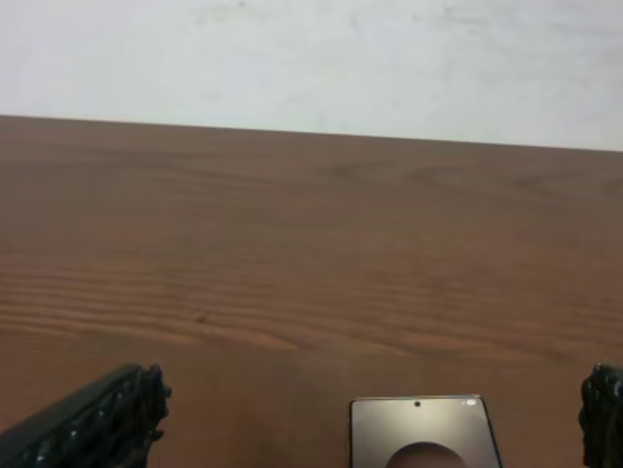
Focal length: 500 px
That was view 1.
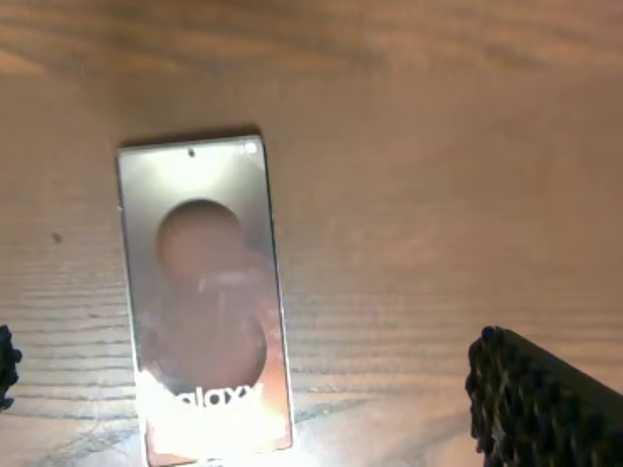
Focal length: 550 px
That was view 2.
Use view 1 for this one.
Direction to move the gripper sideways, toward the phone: right.
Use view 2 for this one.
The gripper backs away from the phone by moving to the right.
